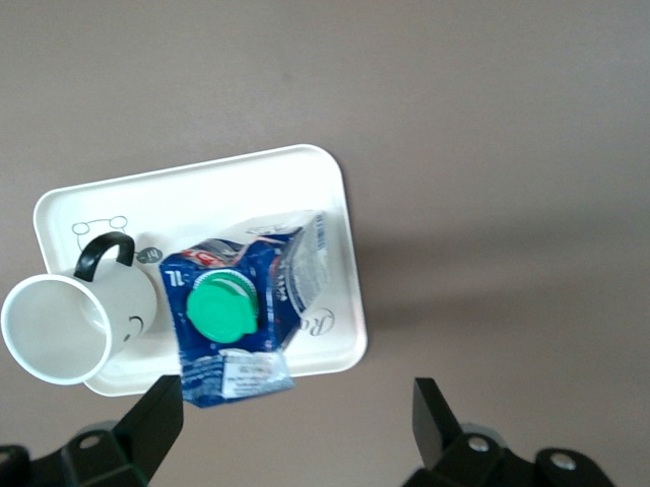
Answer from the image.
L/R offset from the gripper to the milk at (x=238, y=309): Left: 0.027m.
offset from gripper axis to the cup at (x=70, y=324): Left: 0.226m, down: 0.036m.
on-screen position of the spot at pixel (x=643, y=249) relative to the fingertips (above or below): Above.
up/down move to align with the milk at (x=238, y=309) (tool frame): Up: 0.031m.
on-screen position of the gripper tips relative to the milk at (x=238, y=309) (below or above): Below.
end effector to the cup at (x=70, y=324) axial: 0.197m.
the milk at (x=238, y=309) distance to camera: 0.169m.
